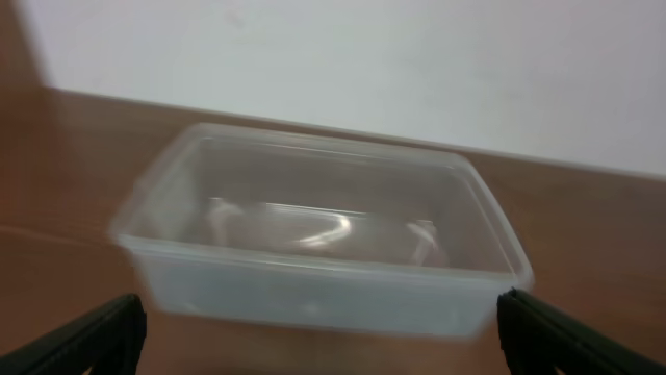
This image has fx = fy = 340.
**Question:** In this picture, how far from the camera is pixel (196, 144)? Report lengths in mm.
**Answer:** 356

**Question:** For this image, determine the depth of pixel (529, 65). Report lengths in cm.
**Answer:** 55.3

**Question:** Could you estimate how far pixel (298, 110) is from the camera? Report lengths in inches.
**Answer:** 24.1

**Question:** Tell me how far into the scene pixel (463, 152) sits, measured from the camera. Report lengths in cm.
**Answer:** 63.2

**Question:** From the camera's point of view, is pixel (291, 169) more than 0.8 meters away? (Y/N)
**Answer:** N

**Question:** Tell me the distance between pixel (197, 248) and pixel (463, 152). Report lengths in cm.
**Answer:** 52.7

